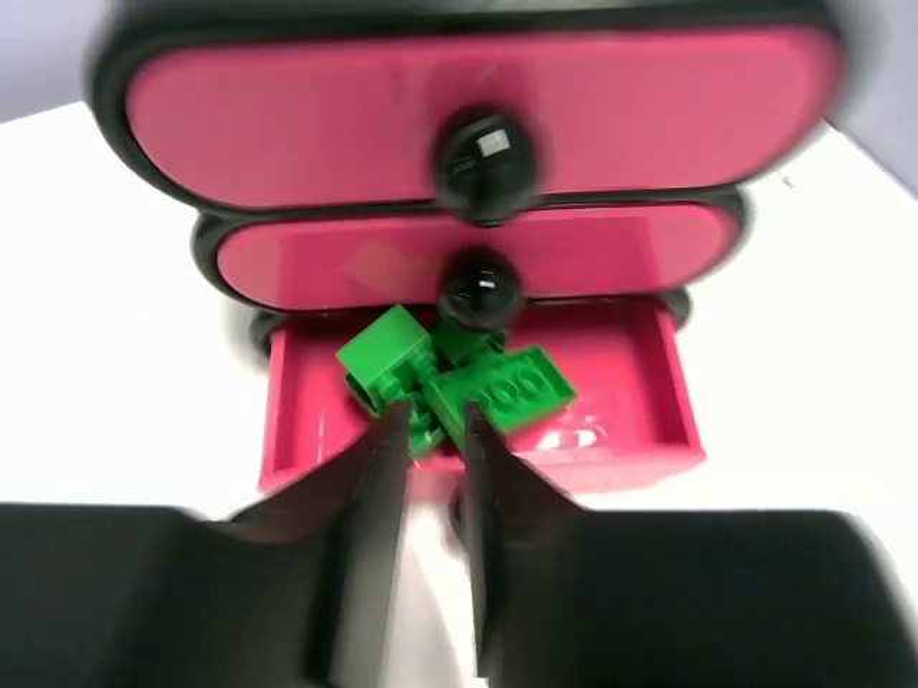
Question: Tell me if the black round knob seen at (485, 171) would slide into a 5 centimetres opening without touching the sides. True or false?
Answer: True

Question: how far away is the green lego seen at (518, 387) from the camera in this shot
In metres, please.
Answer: 0.231 metres

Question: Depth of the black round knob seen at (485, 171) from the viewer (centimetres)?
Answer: 13.1 centimetres

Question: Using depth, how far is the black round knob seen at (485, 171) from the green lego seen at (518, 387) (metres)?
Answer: 0.116 metres

